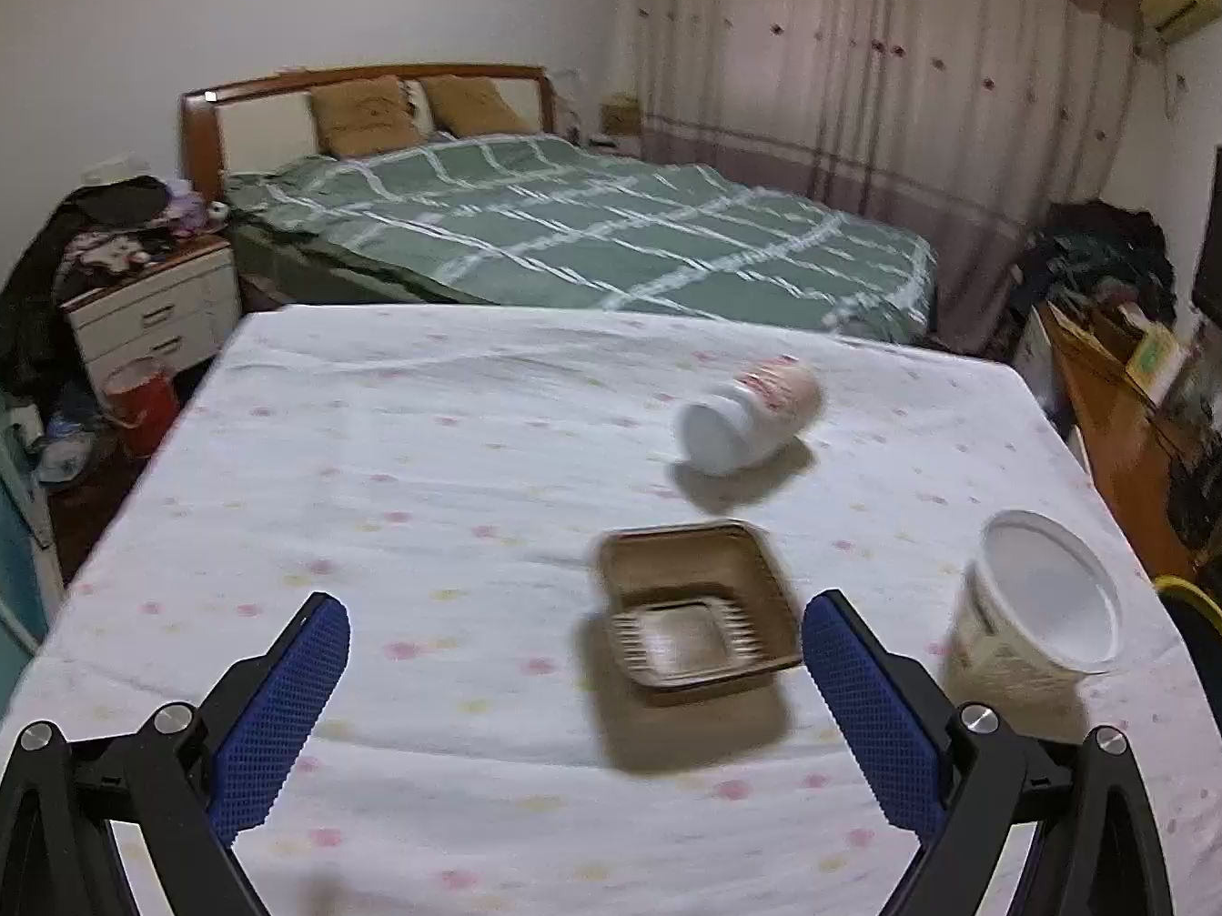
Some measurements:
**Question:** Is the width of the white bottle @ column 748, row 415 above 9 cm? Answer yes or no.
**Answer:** No

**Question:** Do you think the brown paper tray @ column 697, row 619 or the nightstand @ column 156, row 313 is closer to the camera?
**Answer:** The brown paper tray

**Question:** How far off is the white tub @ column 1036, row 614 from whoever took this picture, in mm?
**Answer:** Roughly 176 mm

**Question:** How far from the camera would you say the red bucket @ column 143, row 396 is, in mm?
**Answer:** Roughly 1247 mm

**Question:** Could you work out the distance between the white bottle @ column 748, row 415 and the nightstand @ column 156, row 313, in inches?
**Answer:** Roughly 69.7 in

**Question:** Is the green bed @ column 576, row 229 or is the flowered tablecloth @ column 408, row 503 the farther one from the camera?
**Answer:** The green bed

